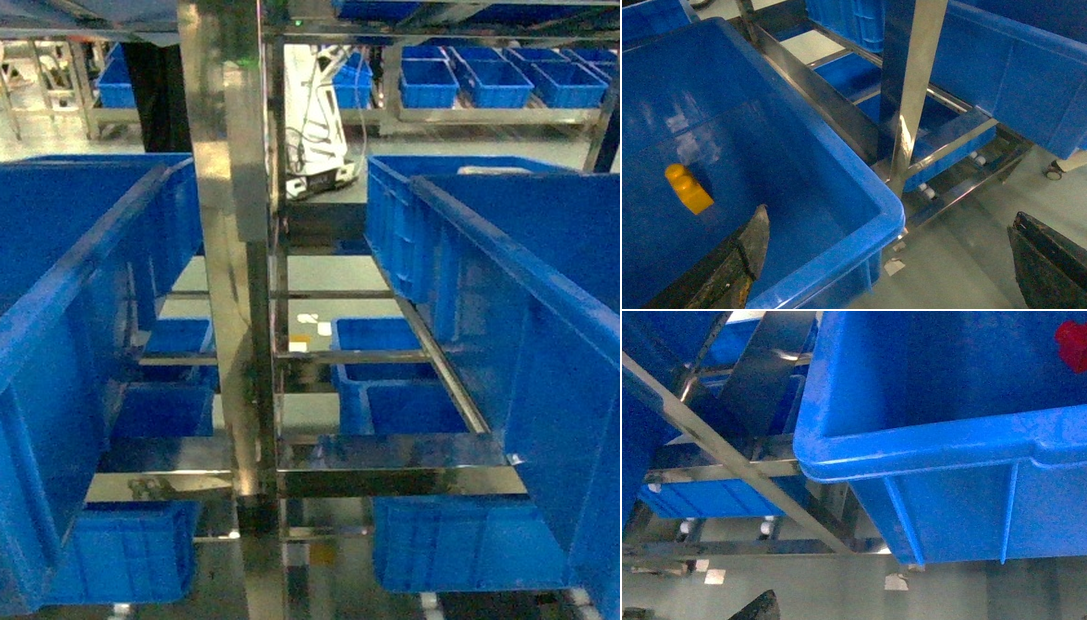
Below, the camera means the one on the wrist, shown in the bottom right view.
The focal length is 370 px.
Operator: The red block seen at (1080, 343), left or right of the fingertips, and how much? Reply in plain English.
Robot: The left/right gap between the gripper fingers and the red block seen at (1080, 343) measures 6.9 inches right.
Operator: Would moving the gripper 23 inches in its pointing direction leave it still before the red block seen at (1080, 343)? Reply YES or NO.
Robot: NO
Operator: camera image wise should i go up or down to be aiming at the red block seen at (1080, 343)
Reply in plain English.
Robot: Per the wrist feed, pointing the jaws at the red block seen at (1080, 343) needs a move up.
